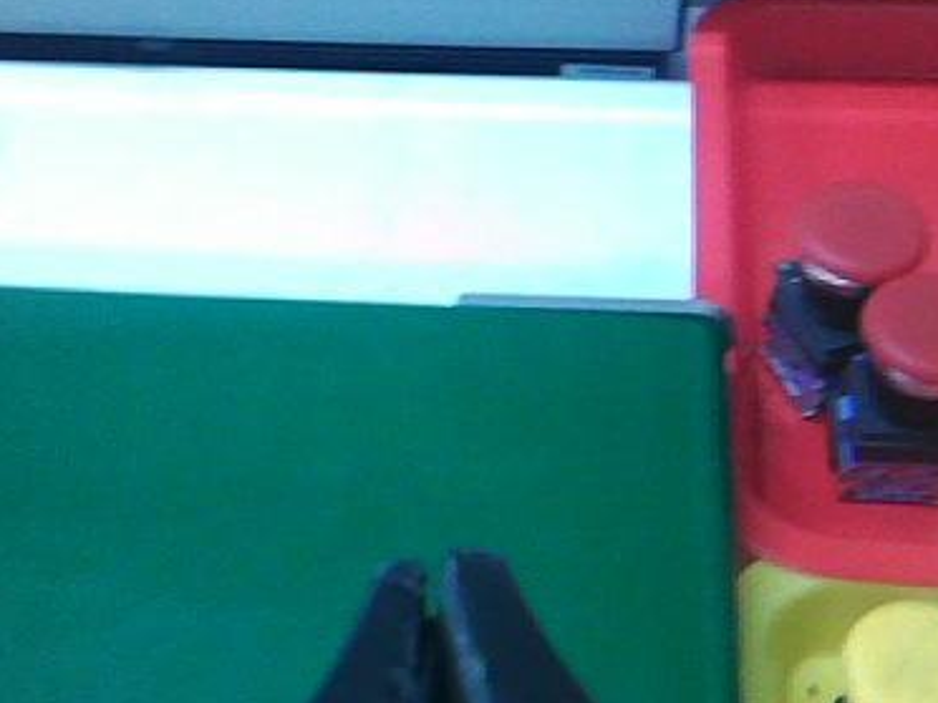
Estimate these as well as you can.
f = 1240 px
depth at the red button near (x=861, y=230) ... 0.361 metres.
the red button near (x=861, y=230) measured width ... 0.036 metres.
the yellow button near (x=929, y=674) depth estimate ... 0.282 metres.
